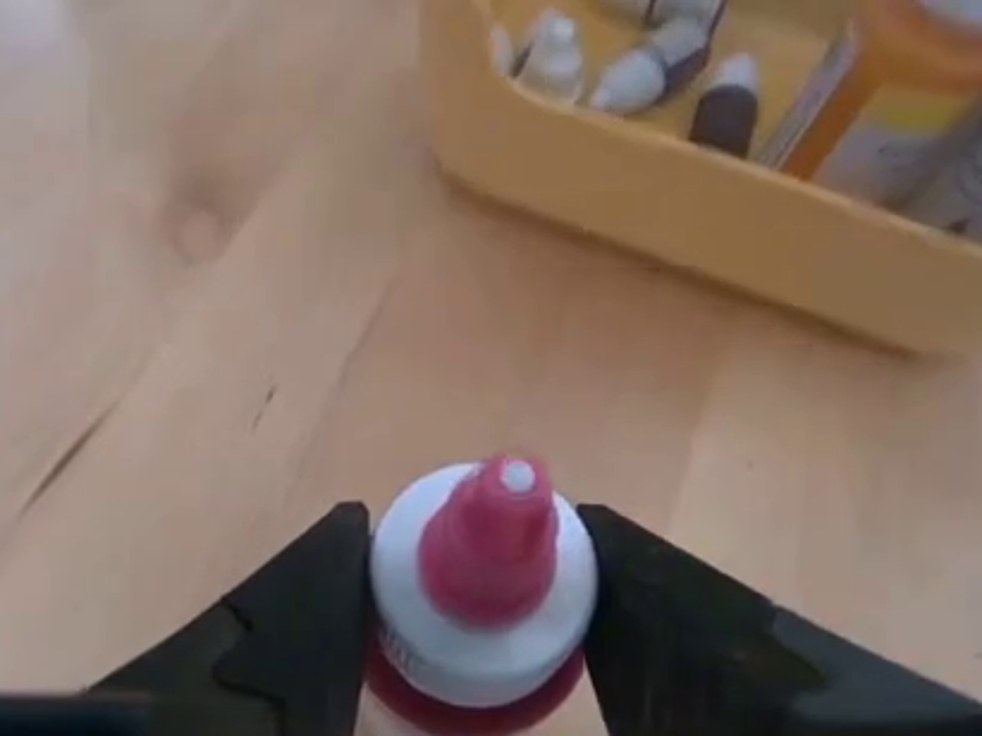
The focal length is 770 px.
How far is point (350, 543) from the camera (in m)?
0.094
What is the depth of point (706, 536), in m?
0.190
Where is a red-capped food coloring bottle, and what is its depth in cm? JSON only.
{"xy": [483, 569], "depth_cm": 8.3}
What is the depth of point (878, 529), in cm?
19.4
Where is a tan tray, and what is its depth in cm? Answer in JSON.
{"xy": [825, 254], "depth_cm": 18.8}
